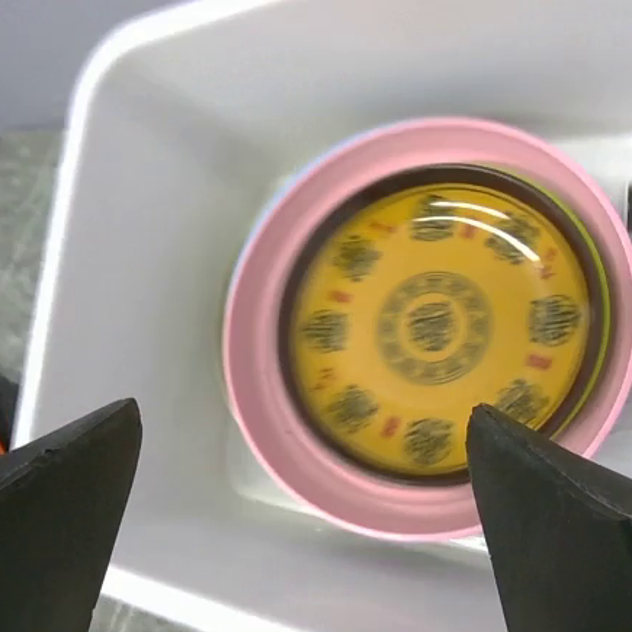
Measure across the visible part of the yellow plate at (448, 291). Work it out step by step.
Physical size: about 15.4 cm
Edges: (295, 399), (590, 242)
Size in the image = sqrt((590 - 295)^2 + (399 - 242)^2) = 334 px
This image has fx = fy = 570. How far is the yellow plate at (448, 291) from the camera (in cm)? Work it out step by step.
Depth = focal length * physical size / size in the image = 570 * 15.4 / 334 = 26.3 cm
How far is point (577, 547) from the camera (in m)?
0.09
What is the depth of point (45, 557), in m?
0.10
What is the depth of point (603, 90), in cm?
27.6
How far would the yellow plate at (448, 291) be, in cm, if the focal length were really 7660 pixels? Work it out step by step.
Depth = focal length * physical size / size in the image = 7660 * 15.4 / 334 = 353.2 cm
